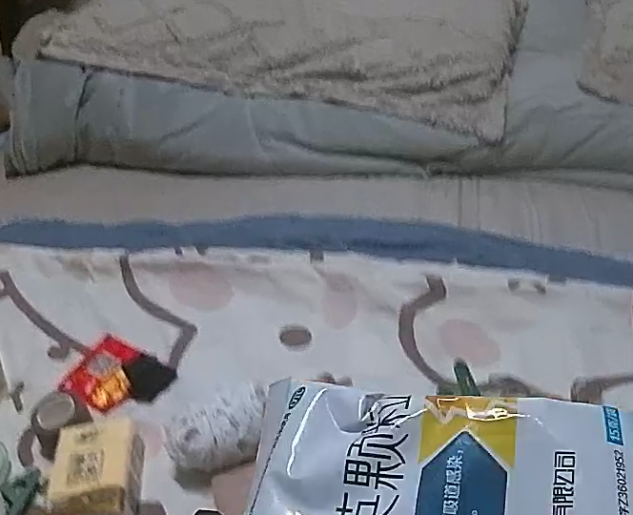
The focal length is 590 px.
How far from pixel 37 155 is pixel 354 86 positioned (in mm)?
468

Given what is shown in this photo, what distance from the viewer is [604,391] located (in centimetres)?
35.8

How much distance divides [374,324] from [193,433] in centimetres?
16.7

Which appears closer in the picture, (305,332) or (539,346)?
(539,346)

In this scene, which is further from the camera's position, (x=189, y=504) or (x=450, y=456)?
(x=189, y=504)

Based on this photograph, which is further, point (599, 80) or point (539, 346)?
point (599, 80)

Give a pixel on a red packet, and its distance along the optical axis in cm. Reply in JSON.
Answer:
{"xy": [105, 377], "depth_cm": 42.1}

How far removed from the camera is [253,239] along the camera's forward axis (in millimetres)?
535

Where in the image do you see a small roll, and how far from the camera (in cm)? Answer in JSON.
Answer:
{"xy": [214, 439], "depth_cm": 31.9}

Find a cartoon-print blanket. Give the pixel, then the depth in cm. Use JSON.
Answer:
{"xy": [520, 319], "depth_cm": 41.5}

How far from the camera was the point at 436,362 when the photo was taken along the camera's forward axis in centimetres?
39.8

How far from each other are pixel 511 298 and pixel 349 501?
35.8 centimetres

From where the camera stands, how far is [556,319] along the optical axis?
0.411 m

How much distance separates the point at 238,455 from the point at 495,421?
0.250 metres

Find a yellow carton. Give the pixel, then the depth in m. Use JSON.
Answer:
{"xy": [95, 472], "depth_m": 0.311}

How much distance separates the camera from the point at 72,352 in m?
0.456

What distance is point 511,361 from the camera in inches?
15.37

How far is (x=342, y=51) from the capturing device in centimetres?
76.1

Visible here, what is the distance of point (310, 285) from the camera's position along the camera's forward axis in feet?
1.534

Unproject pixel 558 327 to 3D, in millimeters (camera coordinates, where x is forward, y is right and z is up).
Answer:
(407, 177, -49)

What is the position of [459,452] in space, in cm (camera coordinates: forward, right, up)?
(9.6, 2.5, -3.4)
